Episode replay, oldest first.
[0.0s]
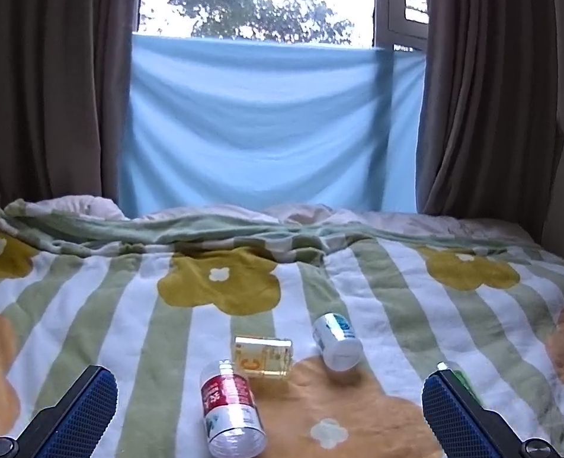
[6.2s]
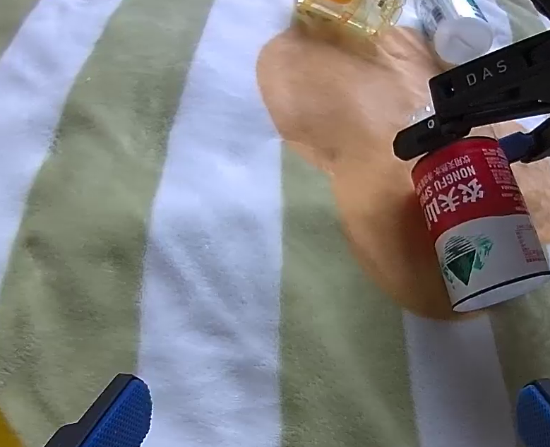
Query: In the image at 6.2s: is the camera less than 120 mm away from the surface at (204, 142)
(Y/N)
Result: N
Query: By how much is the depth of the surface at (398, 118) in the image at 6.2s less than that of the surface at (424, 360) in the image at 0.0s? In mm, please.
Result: 242 mm
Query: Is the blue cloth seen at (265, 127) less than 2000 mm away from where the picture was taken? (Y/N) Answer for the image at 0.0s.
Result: Y
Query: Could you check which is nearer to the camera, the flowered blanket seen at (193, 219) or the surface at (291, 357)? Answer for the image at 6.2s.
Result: The surface at (291, 357)
